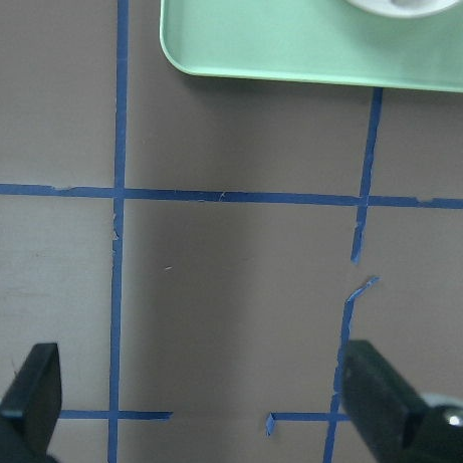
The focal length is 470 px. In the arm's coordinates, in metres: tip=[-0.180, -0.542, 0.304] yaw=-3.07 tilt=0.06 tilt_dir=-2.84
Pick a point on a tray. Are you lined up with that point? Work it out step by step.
Tray: pixel (303, 40)
Where the gripper would land: (166, 219)
Offset right in the picture ~ 0.127 m
Offset up in the picture ~ 0.161 m
Picture right, in the arm's axes = (cos(yaw), sin(yaw)) = (cos(-3.07), sin(-3.07)) = (-0.997, -0.072)
Picture up, in the arm's axes = (-sin(yaw), cos(yaw)) = (0.072, -0.997)
Move = offset right * picture right + offset up * picture up = 0.127 * (-0.997, -0.072) + 0.161 * (0.072, -0.997) = (-0.115, -0.170) m
New position = tip + move = (-0.180, -0.542) + (-0.115, -0.170) = (-0.295, -0.712) m
Length of the move = sqrt((-0.115)**2 + (-0.170)**2) = 0.205 m
Lined up (within 0.02 m)? 0.205 >= 0.02, so no
